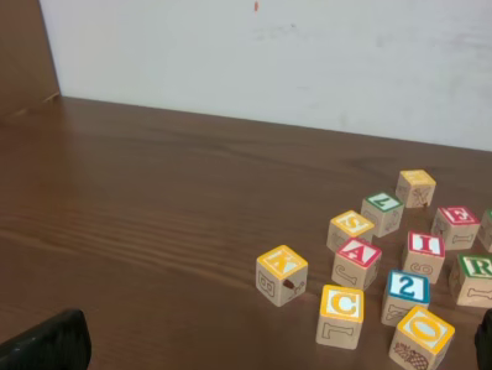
To spot the block @ (341, 318) near the end of an edge-to-edge sweep of the photo, should the sweep begin at the right or left edge?
Answer:
left
Cutting the print down the middle and keeping only the right piece, would you still have most of the block @ (341, 318)?
Answer:
yes
